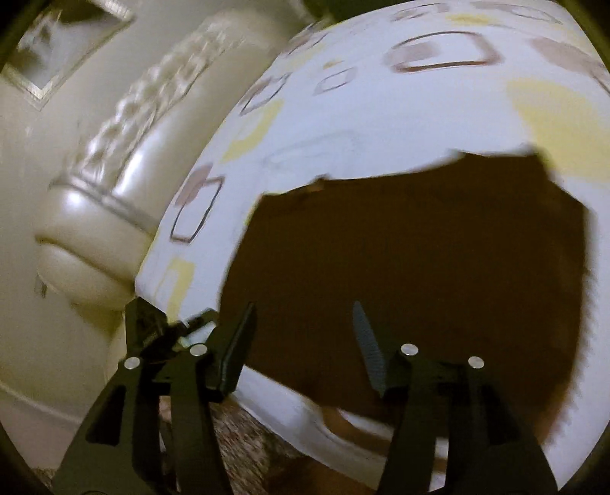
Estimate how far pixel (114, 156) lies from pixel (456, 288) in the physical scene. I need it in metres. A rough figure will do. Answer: About 1.10 m.
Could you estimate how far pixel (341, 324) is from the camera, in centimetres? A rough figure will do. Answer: About 21 cm.
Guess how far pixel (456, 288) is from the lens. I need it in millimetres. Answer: About 162 mm.
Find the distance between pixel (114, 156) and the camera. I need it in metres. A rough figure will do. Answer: About 0.66 m.
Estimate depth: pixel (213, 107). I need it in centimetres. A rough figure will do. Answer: About 90 cm.
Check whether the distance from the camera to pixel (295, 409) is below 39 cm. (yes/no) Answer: Yes.
